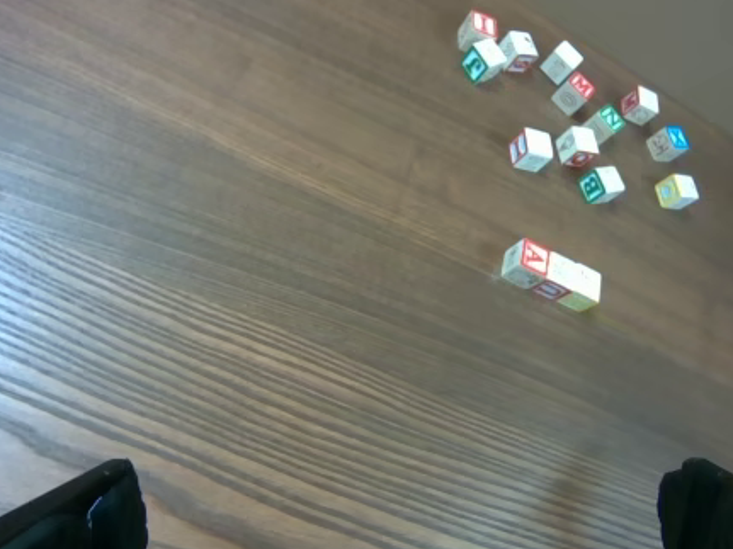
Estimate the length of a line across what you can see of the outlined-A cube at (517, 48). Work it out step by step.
Actual size ≈ 4.4 cm
Endpoints: (514, 30), (523, 72)
Apparent size = √((523 − 514)² + (72 − 30)²) = 43 px
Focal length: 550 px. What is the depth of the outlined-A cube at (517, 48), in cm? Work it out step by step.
Distance = focal length × actual size ÷ apparent size = 550 × 4.4 ÷ 43 = 56.3 cm
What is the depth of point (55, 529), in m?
0.072
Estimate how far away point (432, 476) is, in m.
0.412
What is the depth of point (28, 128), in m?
0.376
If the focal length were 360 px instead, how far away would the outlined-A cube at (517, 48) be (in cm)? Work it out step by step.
Distance = focal length × actual size ÷ apparent size = 360 × 4.4 ÷ 43 = 36.8 cm
